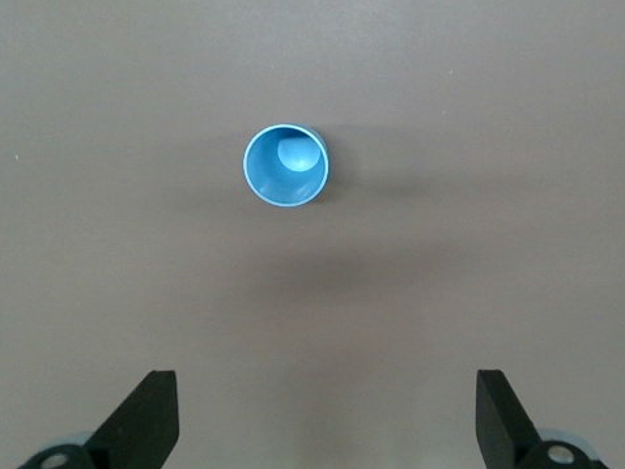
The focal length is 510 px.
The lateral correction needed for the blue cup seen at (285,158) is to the left.
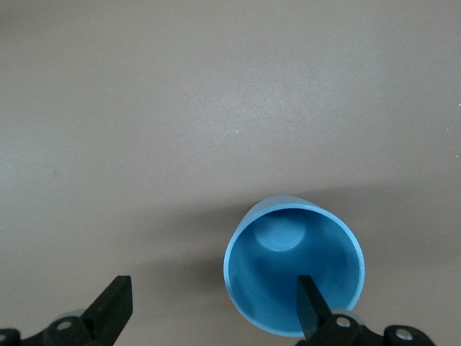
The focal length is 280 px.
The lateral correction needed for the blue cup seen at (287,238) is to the right.
